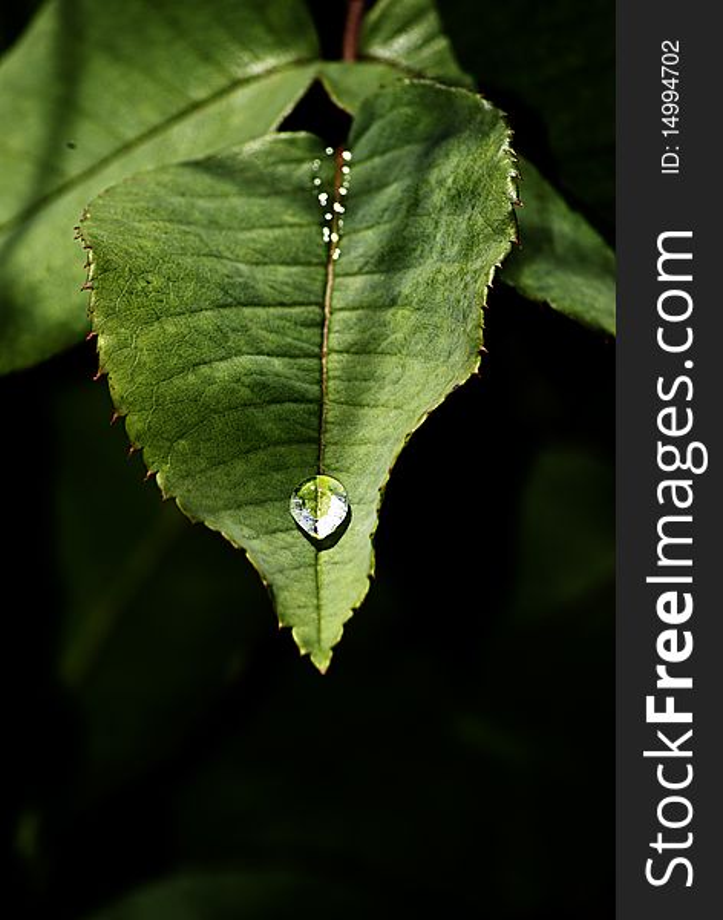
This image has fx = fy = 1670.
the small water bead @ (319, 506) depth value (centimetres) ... 14.6
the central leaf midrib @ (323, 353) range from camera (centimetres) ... 15.3
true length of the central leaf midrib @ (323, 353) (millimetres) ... 46
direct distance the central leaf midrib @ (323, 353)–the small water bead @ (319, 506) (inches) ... 0.6
